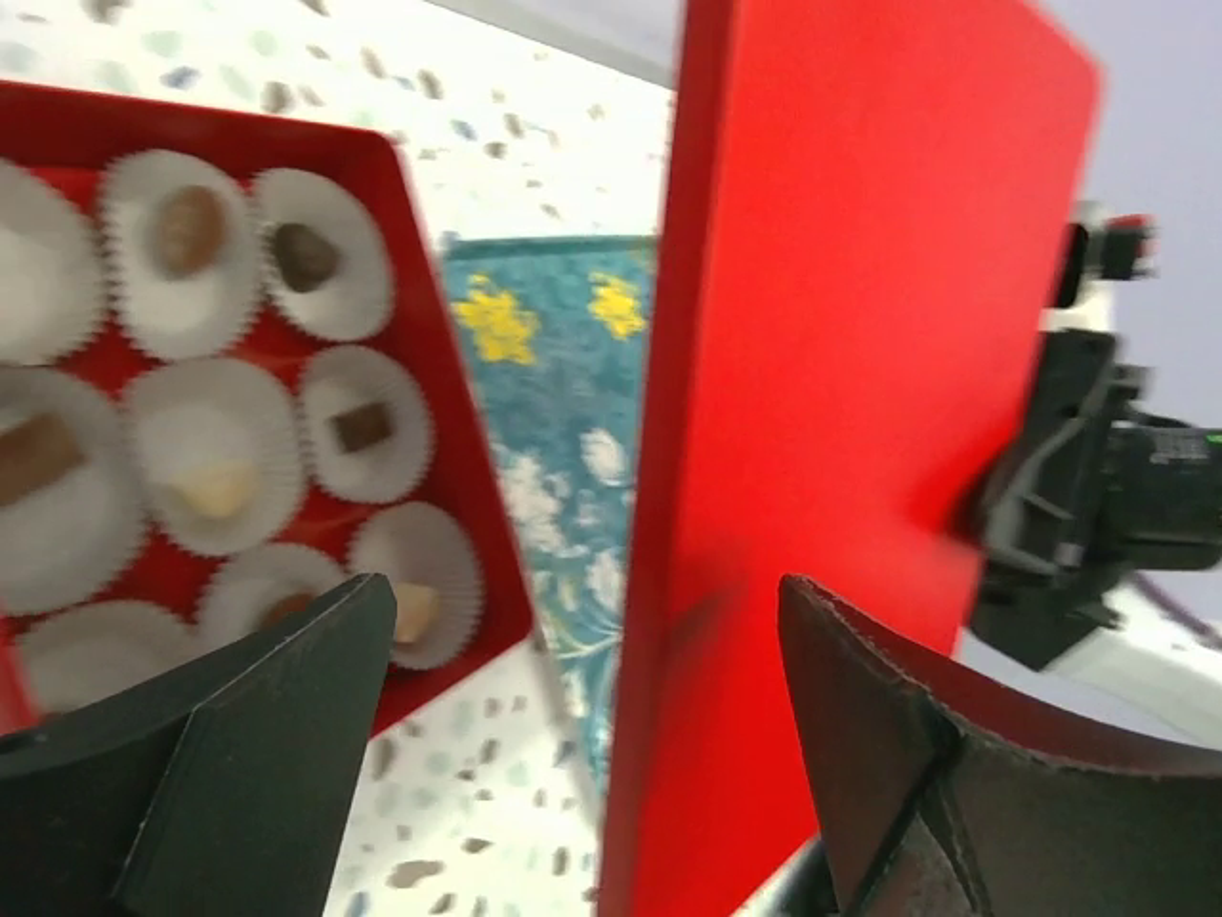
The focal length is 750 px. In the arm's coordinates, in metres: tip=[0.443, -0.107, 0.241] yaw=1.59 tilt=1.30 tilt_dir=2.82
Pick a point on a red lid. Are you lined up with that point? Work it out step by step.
Red lid: at (875, 167)
Going straight down, the gripper lands at: (581, 587)
Gap right in the image ~ 0.024 m
Gap up in the image ~ 0.085 m
Image right, in the arm's axes = (cos(yaw), sin(yaw)) = (cos(1.59), sin(1.59)) = (-0.019, 1.000)
Image up, in the arm's axes = (-sin(yaw), cos(yaw)) = (-1.000, -0.019)
Move = gap right * image right + gap up * image up = 0.024 * (-0.019, 1.000) + 0.085 * (-1.000, -0.019) = (-0.085, 0.022) m
Target = tip + move = (0.443, -0.107) + (-0.085, 0.022) = (0.358, -0.085) m
Length of the move = sqrt((-0.085)**2 + 0.022**2) = 0.088 m
Lined up (within 0.02 m)? 0.088 >= 0.02, so no
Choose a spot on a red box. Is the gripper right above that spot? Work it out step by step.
Red box: at (58, 132)
Going straight down, the gripper lands at: (581, 587)
Gap right in the image ~ -0.071 m
Gap up in the image ~ 0.166 m
Image right, in the arm's axes = (cos(yaw), sin(yaw)) = (cos(1.59), sin(1.59)) = (-0.019, 1.000)
Image up, in the arm's axes = (-sin(yaw), cos(yaw)) = (-1.000, -0.019)
Move = gap right * image right + gap up * image up = -0.071 * (-0.019, 1.000) + 0.166 * (-1.000, -0.019) = (-0.165, -0.074) m
Target = tip + move = (0.443, -0.107) + (-0.165, -0.074) = (0.278, -0.181) m
Length of the move = sqrt((-0.165)**2 + (-0.074)**2) = 0.181 m
Lined up (within 0.02 m)? 0.181 >= 0.02, so no
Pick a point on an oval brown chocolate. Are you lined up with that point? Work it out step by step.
Oval brown chocolate: at (188, 228)
Going straight down, the gripper lands at: (581, 587)
Gap right in the image ~ -0.021 m
Gap up in the image ~ 0.161 m
Image right, in the arm's axes = (cos(yaw), sin(yaw)) = (cos(1.59), sin(1.59)) = (-0.019, 1.000)
Image up, in the arm's axes = (-sin(yaw), cos(yaw)) = (-1.000, -0.019)
Move = gap right * image right + gap up * image up = -0.021 * (-0.019, 1.000) + 0.161 * (-1.000, -0.019) = (-0.161, -0.024) m
Target = tip + move = (0.443, -0.107) + (-0.161, -0.024) = (0.282, -0.131) m
Length of the move = sqrt((-0.161)**2 + (-0.024)**2) = 0.163 m
Lined up (within 0.02 m)? 0.163 >= 0.02, so no
